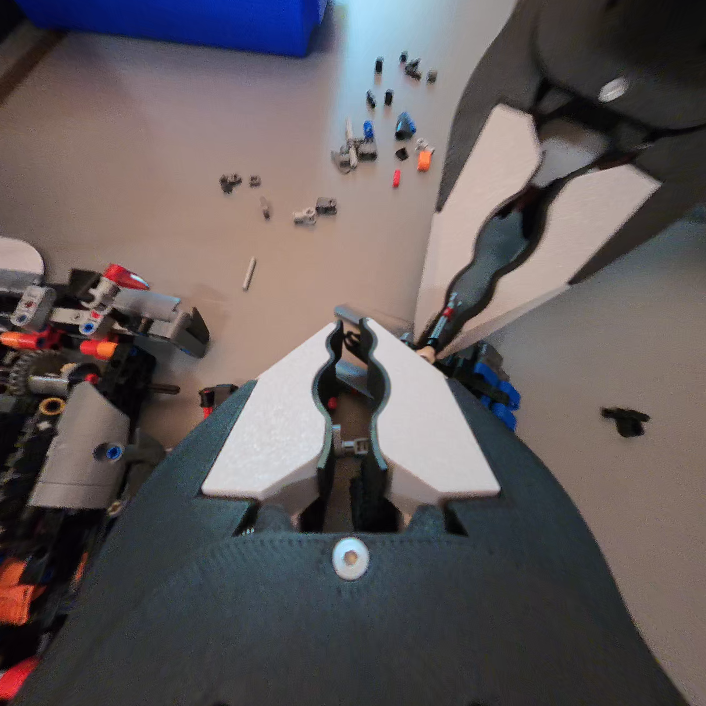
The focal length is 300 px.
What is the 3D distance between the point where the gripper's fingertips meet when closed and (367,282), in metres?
0.060

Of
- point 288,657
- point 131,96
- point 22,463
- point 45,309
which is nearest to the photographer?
point 288,657

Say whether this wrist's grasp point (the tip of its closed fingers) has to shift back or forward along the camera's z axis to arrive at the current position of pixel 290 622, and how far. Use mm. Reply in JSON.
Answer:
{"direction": "back", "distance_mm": 109}

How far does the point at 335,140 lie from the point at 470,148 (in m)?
0.173

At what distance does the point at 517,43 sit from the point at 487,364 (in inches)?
5.06

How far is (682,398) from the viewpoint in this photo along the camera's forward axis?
0.179 meters

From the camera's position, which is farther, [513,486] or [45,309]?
[45,309]

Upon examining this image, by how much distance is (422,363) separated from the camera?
4.01 inches

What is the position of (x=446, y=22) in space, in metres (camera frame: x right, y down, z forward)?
(0.101, -0.356, 0.319)

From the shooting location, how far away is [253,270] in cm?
20.1

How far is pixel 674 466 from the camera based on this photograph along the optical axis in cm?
16.5

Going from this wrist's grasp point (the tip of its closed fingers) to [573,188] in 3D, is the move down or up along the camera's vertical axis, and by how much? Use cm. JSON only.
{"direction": "up", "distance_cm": 4.6}

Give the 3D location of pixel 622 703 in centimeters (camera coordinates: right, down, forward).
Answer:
(3.3, 4.3, 3.6)

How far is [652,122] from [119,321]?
22.8 centimetres

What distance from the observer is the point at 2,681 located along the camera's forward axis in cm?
10.4

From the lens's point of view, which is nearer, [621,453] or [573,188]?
[573,188]

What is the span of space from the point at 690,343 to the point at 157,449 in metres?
0.322

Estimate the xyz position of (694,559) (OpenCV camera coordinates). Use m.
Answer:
(0.171, 0.103, 0.149)

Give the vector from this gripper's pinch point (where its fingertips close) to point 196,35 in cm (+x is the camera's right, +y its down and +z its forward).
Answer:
(-14.6, -28.2, 12.5)

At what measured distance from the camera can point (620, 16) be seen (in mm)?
93

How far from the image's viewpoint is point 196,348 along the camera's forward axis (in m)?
0.169

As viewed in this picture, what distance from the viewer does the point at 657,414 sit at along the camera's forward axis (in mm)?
175

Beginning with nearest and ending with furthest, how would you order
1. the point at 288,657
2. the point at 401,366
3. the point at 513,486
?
the point at 288,657
the point at 513,486
the point at 401,366

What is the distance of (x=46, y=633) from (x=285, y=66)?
0.421 metres

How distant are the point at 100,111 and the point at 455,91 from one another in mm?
312

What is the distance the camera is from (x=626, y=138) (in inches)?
4.04

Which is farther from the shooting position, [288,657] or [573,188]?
[573,188]
